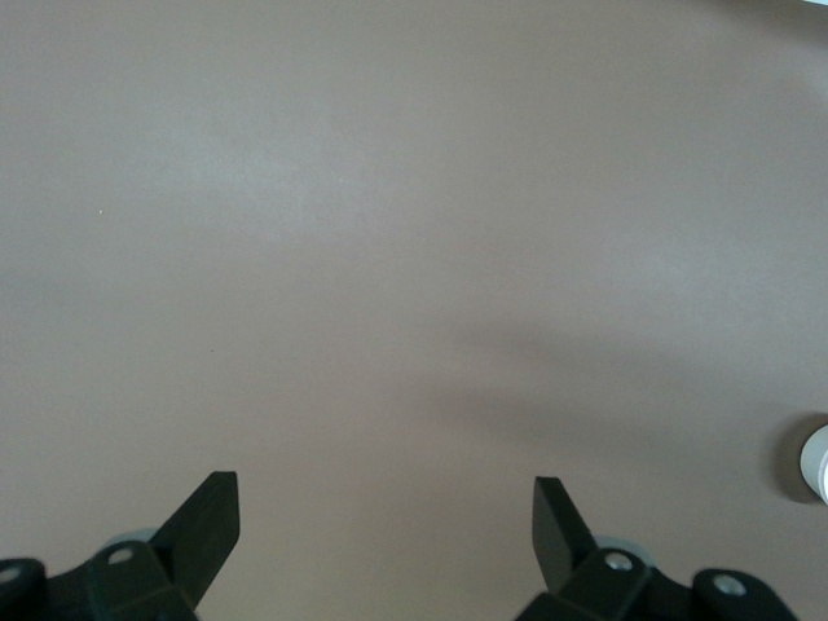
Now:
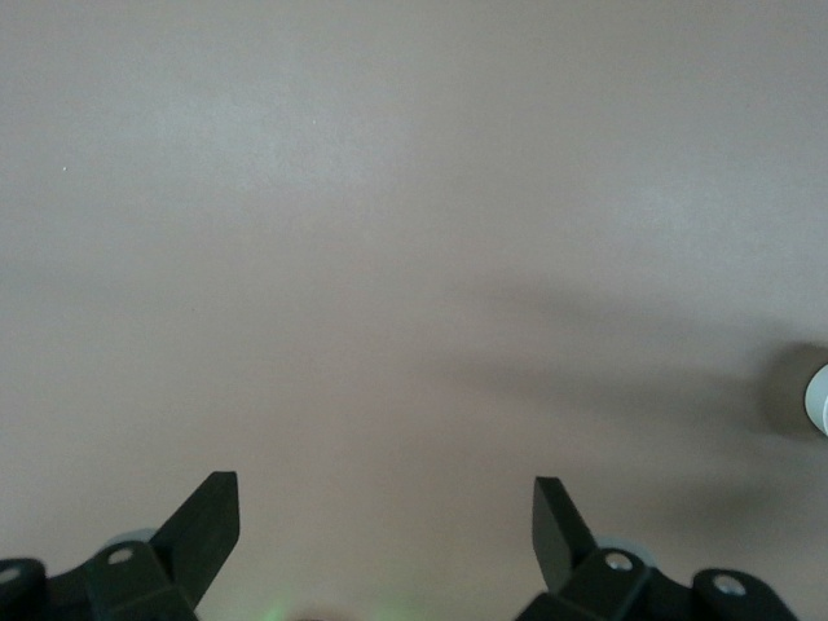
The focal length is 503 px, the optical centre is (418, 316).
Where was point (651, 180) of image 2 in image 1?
[655, 247]
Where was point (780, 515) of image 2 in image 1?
[779, 577]
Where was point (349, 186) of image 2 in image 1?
[371, 241]
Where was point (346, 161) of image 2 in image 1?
[369, 217]
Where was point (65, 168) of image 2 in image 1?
[100, 212]
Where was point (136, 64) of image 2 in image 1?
[177, 119]
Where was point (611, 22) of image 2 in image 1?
[620, 103]
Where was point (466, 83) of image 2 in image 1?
[485, 151]
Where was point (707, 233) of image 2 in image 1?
[706, 298]
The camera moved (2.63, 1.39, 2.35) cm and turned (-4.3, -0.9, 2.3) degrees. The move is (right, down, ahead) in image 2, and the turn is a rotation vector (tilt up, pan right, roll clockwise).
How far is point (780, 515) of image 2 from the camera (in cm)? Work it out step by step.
Same point in image 1: (779, 577)
Lens distortion: small
Corrected for the turn = (779, 577) rotated by (4.3, 0.9, -2.3) degrees = (788, 519)
Disparity in x = 788 - 780 = 8 px, too small to triangulate
Depth ~ 62.6 cm
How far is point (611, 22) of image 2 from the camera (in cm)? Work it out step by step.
Same point in image 1: (620, 103)
Lens distortion: small
Corrected for the turn = (620, 103) rotated by (4.3, 0.9, -2.3) degrees = (627, 47)
Disparity in y = 47 - 22 = 25 px
Pixels from centre = 47 - 316 = -269 px
Depth = (focal length * move down - pixels from centre * move ahead) / disparity = (503 * 1.39 - (-269) * 2.35) / 25 = (699.17 - (-632.15)) / 25 = 1331.32 / 25 = 53.3 cm
